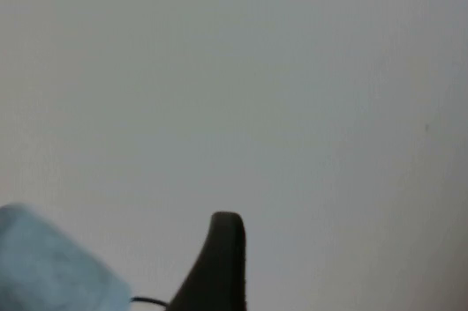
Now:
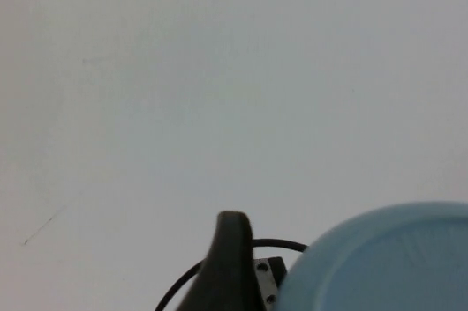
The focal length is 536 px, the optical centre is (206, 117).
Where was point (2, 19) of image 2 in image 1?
out of view
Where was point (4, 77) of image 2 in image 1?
out of view
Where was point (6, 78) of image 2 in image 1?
out of view
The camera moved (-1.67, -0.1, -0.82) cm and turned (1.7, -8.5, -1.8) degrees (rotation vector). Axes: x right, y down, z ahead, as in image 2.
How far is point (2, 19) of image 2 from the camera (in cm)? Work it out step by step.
In image 1: out of view, so can't triangulate
Depth ≈ 52.0 cm
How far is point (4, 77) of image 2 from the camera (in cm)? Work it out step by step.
In image 1: out of view, so can't triangulate
Depth ≈ 52.4 cm
